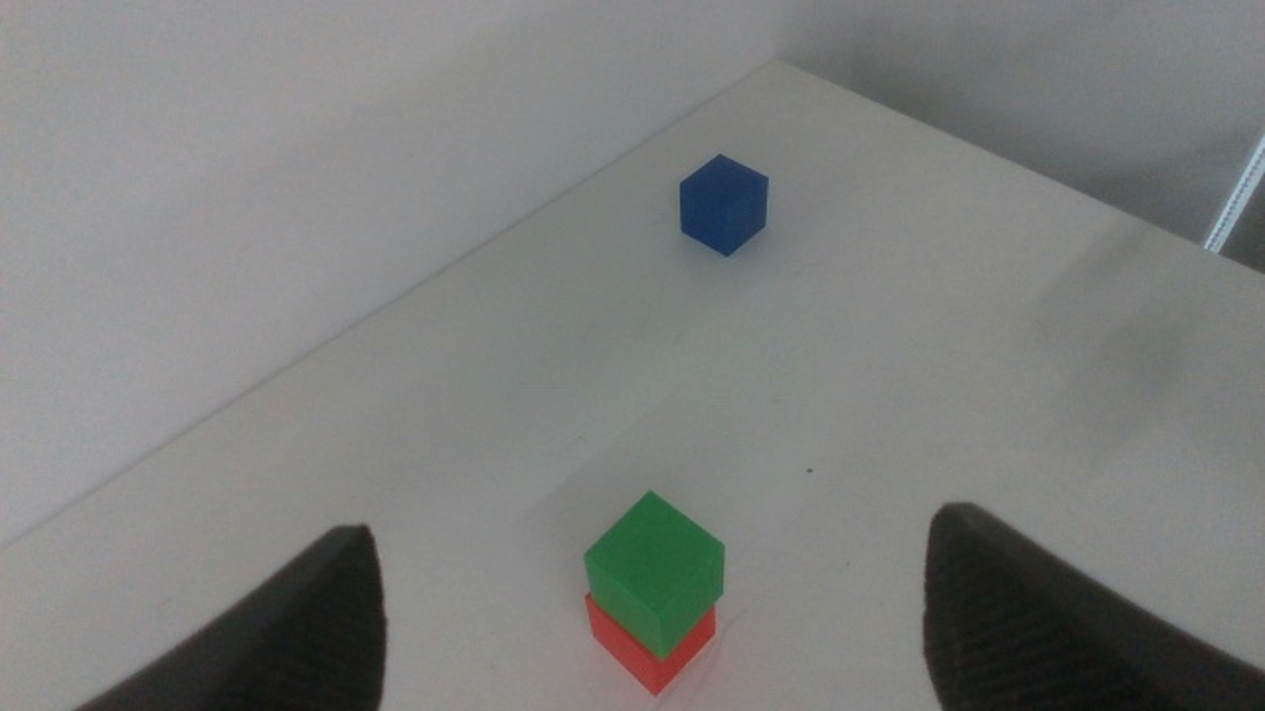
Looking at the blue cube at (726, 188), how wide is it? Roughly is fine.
Approx. 8 centimeters.

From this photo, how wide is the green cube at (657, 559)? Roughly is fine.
Approx. 6 centimeters.

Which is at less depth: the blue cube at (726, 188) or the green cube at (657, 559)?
The green cube.

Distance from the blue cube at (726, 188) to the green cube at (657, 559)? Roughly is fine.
Approx. 37 centimeters.

